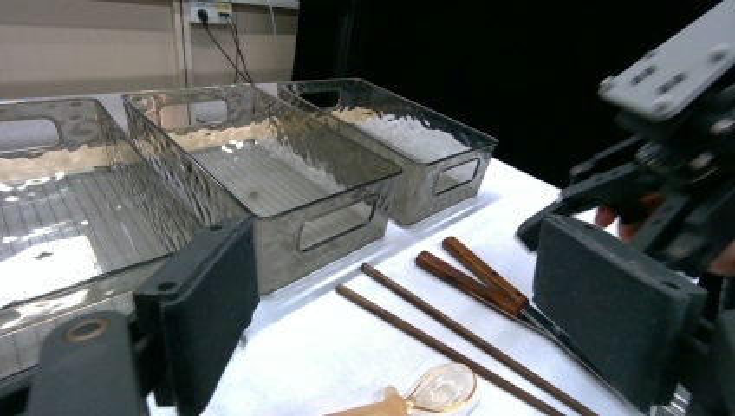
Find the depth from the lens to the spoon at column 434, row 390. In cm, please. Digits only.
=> 24.8
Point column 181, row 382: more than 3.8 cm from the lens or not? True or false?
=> True
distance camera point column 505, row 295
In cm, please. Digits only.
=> 32.5
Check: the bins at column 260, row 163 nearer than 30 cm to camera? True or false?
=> False
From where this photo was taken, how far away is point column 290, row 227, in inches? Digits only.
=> 10.5
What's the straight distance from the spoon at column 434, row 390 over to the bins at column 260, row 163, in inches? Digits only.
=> 12.8
